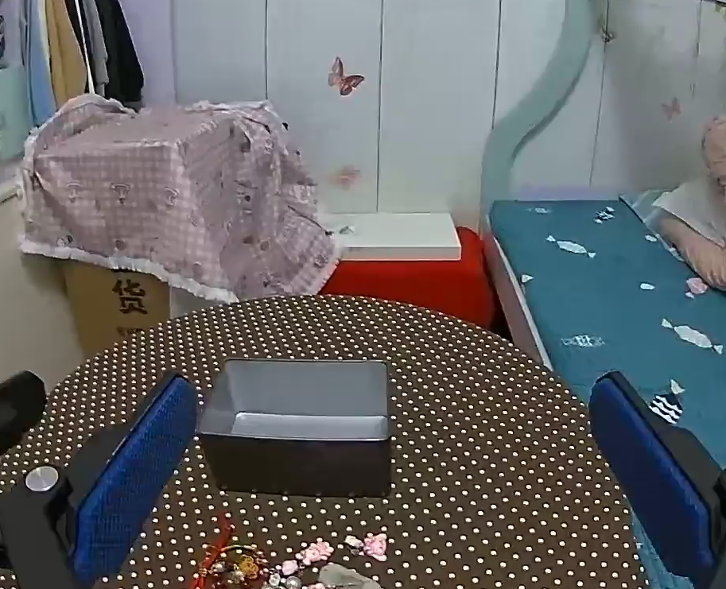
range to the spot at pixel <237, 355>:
53.6 centimeters
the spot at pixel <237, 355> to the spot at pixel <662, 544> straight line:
50.6 centimeters
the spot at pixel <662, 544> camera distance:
6.9 centimeters
